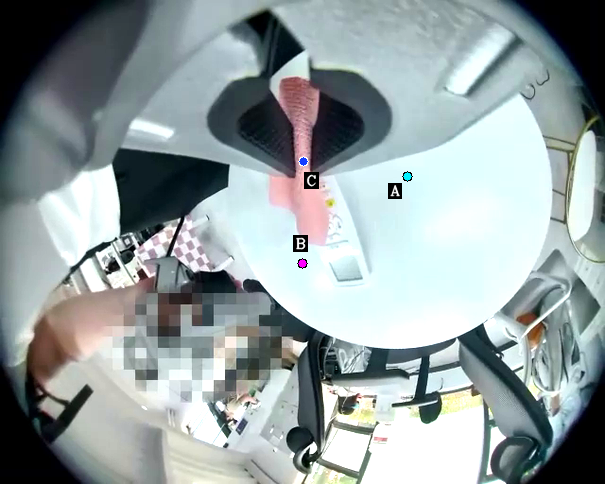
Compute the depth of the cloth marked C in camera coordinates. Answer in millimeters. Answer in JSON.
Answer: {"result_mm": 98}
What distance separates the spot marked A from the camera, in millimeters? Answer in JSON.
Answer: {"result_mm": 113}
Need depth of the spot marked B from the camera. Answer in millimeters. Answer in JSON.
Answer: {"result_mm": 221}
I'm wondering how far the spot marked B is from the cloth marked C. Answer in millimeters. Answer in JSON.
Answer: {"result_mm": 153}
